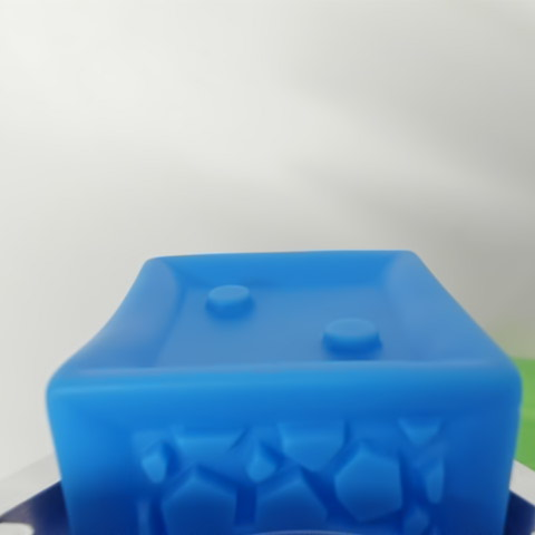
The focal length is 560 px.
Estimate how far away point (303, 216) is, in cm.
24.9
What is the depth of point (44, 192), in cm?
24.7
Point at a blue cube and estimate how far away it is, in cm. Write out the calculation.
Location: (274, 390)
Endpoints: (48, 392), (519, 392)
Apparent size = 519 - 48 = 471 px
Actual size: about 5.8 cm
Depth = focal length * actual size / apparent size = 560 * 5.8 / 471 = 6.9 cm
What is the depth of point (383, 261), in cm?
10.9
